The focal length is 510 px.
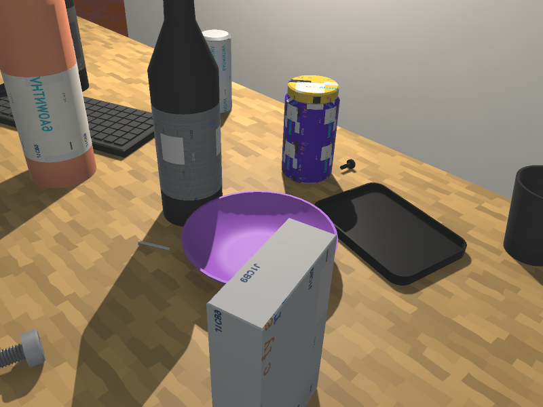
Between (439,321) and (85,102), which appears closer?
(439,321)

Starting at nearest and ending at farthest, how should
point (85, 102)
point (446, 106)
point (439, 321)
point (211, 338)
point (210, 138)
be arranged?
point (211, 338)
point (439, 321)
point (210, 138)
point (85, 102)
point (446, 106)

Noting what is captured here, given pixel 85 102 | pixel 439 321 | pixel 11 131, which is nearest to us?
pixel 439 321

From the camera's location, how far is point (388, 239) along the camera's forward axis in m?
0.606

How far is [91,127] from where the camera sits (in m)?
0.794

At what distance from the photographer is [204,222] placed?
0.591 metres

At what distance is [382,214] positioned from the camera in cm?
64.9

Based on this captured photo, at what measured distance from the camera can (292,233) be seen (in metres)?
0.341

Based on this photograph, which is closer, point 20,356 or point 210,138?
point 20,356

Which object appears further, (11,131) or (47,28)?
(11,131)

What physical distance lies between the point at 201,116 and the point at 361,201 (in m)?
0.251

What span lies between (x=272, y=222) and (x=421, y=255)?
0.589 feet

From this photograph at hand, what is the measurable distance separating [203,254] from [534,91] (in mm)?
650

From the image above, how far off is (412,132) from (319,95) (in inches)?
19.35

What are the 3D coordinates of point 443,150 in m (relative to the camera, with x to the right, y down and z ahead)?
(0.349, -0.108, 1.026)

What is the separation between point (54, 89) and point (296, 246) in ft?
1.409

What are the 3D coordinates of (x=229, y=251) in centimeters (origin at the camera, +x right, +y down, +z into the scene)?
(-4.8, 5.5, 57.8)

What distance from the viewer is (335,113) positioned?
0.658 m

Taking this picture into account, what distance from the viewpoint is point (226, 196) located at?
615 millimetres

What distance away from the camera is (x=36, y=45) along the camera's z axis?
0.576 metres

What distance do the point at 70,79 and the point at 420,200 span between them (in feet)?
1.566

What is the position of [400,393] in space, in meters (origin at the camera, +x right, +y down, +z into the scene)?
(0.111, 0.164, 0.435)

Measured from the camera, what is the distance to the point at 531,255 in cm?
57.1
